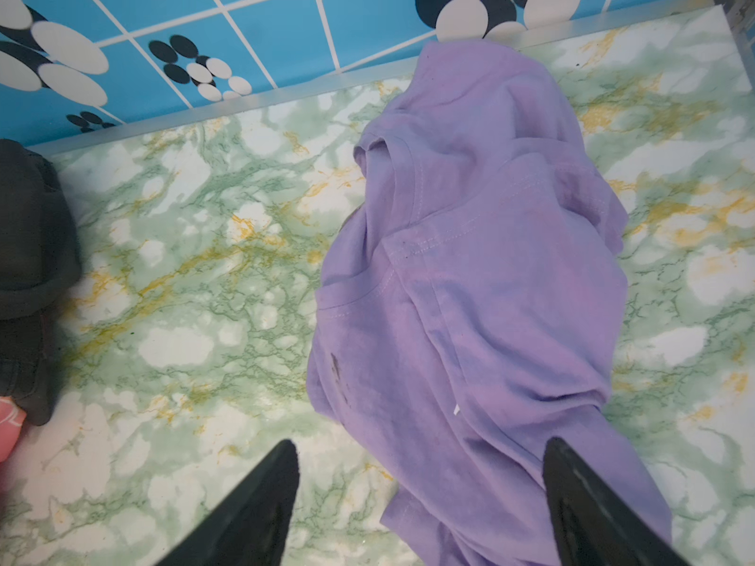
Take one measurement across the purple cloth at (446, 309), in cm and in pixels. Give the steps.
Real size ≈ 21.9 cm
Edges: (316, 329), (626, 284)
Size in pixels = √((626 - 316)² + (329 - 284)²) = 313 px
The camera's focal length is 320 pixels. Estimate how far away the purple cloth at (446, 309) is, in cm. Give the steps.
Distance from the camera = focal length × real size / size in pixels = 320 × 21.9 / 313 = 22.4 cm
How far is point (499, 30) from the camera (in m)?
0.34
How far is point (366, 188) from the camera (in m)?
0.26
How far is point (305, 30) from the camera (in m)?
0.33
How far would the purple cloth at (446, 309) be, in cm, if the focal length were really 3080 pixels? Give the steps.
Distance from the camera = focal length × real size / size in pixels = 3080 × 21.9 / 313 = 215.5 cm
